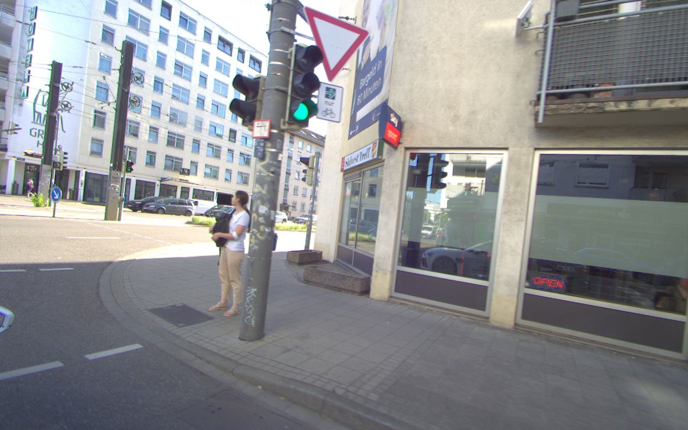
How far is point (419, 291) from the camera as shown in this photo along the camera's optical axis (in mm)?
5984

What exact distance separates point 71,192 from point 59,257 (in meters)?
37.2

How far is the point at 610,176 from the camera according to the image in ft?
73.1

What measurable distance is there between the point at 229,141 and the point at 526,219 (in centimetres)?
5091

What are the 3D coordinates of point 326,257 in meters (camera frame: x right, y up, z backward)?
(-0.60, -1.01, -11.33)

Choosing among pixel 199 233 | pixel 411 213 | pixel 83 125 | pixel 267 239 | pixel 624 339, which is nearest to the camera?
pixel 267 239

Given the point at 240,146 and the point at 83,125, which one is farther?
the point at 240,146

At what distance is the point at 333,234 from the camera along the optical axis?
1105cm

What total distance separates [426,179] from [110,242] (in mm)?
9335

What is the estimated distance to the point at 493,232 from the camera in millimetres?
5508

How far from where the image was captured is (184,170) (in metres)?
43.8

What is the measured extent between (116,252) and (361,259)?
6325mm

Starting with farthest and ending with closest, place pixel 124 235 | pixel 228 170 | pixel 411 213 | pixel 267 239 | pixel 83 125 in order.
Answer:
1. pixel 228 170
2. pixel 83 125
3. pixel 124 235
4. pixel 411 213
5. pixel 267 239

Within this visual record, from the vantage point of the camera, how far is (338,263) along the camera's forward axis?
1045 cm

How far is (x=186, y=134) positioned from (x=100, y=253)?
40902 millimetres

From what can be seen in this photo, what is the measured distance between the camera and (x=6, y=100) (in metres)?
32.7

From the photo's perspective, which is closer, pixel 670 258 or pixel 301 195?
pixel 670 258

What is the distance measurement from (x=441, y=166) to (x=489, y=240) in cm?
165

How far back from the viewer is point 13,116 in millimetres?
31223

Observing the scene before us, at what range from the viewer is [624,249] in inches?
184

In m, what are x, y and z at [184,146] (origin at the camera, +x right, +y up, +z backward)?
(-20.55, 9.54, -45.09)

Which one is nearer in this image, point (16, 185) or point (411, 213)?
point (411, 213)

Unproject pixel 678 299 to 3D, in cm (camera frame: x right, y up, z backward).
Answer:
(478, -104, -507)
